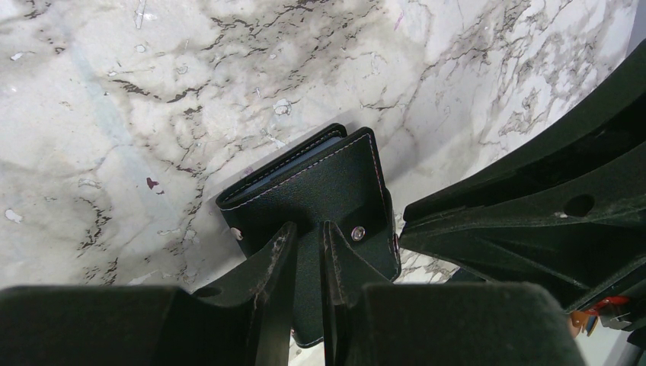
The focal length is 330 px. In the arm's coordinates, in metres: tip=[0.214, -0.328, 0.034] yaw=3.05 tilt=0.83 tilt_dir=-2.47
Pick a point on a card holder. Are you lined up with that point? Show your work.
Card holder: at (319, 186)
Spot straight below the gripper: (302, 224)
Gap right in the image ≈ 0.009 m
Gap up in the image ≈ 0.017 m
Image right, in the arm's axes = (cos(yaw), sin(yaw)) = (cos(3.05), sin(3.05)) = (-0.996, 0.091)
Image up, in the arm's axes = (-sin(yaw), cos(yaw)) = (-0.091, -0.996)
Move = gap right × image right + gap up × image up = 0.009 × (-0.996, 0.091) + 0.017 × (-0.091, -0.996) = (-0.011, -0.016) m
Target = tip + move = (0.214, -0.328) + (-0.011, -0.016) = (0.203, -0.344) m
Length of the move = √((-0.011)² + (-0.016)²) = 0.019 m
Lined up (within 0.02 m)? 0.019 < 0.02, so yes
